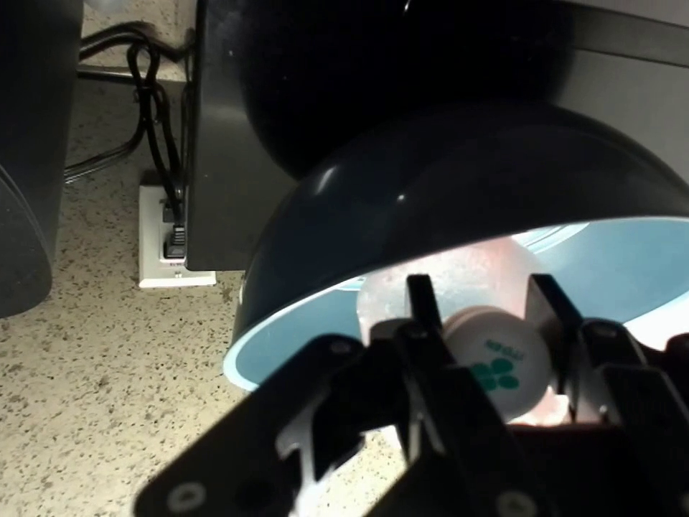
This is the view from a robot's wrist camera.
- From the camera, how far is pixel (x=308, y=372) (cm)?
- 11.1 centimetres
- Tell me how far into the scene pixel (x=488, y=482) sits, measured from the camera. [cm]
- 7.2 centimetres
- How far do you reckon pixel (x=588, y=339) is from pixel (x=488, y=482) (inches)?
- 2.5 inches
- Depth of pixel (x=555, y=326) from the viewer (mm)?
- 138 millimetres
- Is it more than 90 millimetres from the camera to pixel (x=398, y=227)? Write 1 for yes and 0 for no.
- 1
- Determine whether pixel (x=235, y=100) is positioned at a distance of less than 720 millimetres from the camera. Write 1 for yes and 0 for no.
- 1
